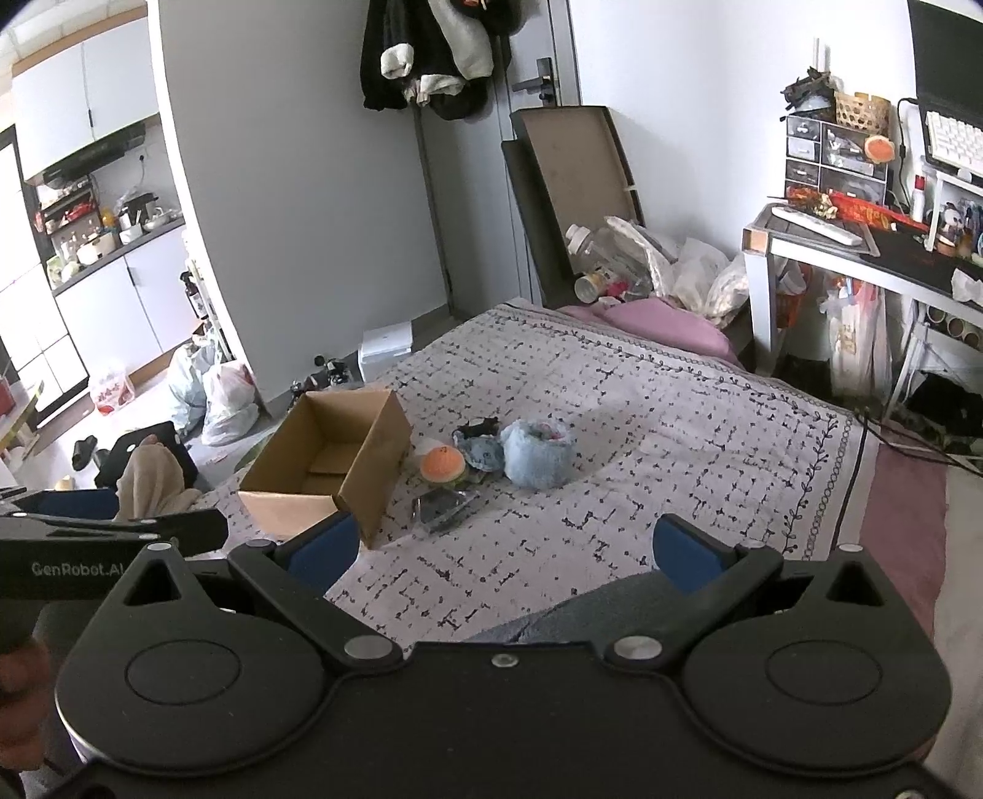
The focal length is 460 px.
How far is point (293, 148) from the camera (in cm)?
125.2
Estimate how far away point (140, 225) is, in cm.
178.0
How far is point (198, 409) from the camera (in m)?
1.51
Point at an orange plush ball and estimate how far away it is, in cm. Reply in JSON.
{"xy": [441, 463], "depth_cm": 53.9}
